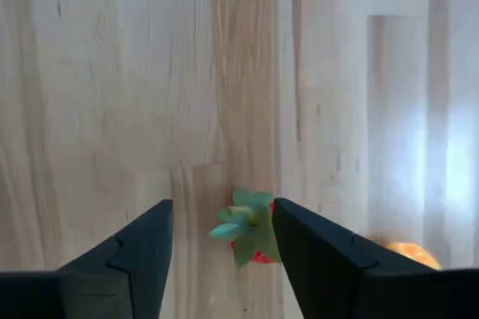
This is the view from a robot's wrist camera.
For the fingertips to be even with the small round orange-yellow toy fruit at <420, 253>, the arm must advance 4 centimetres.
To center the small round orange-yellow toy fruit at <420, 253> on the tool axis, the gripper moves 12 centimetres to the right and 5 centimetres down.
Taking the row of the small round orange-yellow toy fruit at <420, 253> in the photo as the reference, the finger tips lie above it.
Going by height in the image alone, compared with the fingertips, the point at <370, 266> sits lower.
